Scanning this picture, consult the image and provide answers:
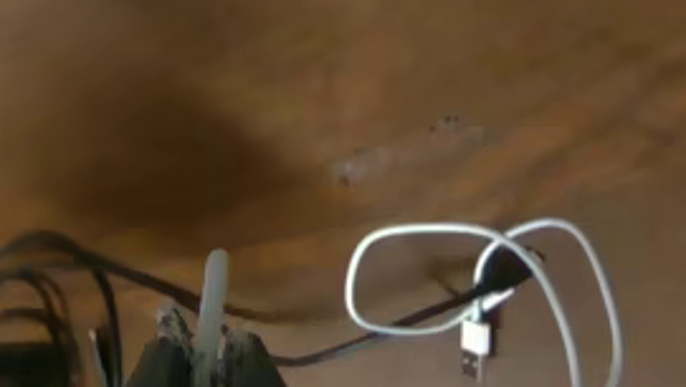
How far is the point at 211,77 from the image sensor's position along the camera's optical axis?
19.00 inches

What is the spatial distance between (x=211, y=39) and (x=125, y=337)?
0.189 metres

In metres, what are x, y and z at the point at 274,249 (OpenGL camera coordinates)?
(-0.039, -0.030, -0.463)

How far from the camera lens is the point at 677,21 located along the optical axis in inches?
15.71

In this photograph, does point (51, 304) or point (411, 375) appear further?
point (51, 304)

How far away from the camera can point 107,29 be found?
20.14 inches

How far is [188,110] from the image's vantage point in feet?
1.599

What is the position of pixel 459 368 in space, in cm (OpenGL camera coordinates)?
(5.3, -8.3, -42.6)

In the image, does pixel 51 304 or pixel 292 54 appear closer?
pixel 292 54

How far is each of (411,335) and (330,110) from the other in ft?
0.409

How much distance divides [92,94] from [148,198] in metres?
0.082

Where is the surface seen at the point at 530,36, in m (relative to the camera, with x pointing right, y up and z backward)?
(0.089, 0.078, -0.420)

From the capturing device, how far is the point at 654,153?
0.401 meters

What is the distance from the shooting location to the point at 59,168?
20.49 inches

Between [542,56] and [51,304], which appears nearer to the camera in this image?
[542,56]

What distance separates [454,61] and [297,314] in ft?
0.518

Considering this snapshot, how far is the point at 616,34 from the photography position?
1.337 feet

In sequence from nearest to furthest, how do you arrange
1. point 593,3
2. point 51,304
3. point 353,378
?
point 593,3
point 353,378
point 51,304

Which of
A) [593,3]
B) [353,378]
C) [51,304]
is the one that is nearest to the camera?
[593,3]

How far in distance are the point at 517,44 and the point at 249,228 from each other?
0.569 feet

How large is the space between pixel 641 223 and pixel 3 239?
1.262 feet

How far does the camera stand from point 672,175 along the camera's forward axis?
397 mm

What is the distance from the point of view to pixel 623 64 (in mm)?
406
